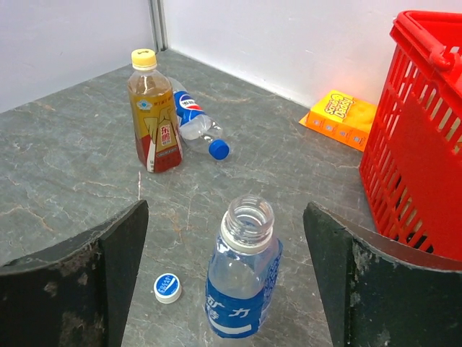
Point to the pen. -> The camera can't see the pen from here.
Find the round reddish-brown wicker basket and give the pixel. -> This photo doesn't show any round reddish-brown wicker basket.
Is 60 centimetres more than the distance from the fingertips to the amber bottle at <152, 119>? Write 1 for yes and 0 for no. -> 1
